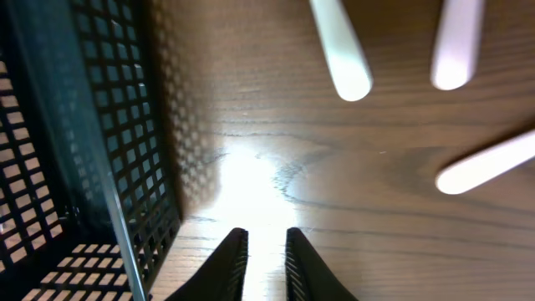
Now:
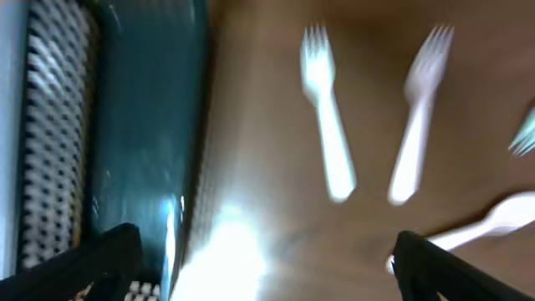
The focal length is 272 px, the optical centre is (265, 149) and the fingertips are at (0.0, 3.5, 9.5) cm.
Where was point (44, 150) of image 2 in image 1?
out of view
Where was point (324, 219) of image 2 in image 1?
[340, 134]
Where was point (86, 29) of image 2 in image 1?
out of view
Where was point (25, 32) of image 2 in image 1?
out of view
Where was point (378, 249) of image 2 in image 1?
[423, 163]
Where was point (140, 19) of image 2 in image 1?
out of view
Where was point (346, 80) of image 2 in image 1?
out of view
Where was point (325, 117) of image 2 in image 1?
out of view
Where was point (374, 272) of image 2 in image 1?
[420, 196]
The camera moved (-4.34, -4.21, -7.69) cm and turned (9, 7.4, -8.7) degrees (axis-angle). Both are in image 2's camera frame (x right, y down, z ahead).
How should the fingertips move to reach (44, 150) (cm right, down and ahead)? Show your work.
Match in image 1: out of view, so can't triangulate
Depth ≈ 21.7 cm
Right of the camera ≈ -17.8 cm
Down from the camera ≈ 0.1 cm
From the fingertips = (right, down, depth) - fingertips = (-17.8, 0.1, 21.7) - (0.0, 3.5, 9.5) = (-17.8, -3.4, 12.2) cm
If I closed now, would that point be between the fingertips? no
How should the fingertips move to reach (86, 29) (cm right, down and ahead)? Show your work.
Match in image 1: out of view, so can't triangulate
Depth ≈ 23.6 cm
Right of the camera ≈ -15.7 cm
Down from the camera ≈ -10.5 cm
From the fingertips = (right, down, depth) - fingertips = (-15.7, -10.5, 23.6) - (0.0, 3.5, 9.5) = (-15.7, -14.0, 14.1) cm
If I closed now, would that point be between the fingertips? no
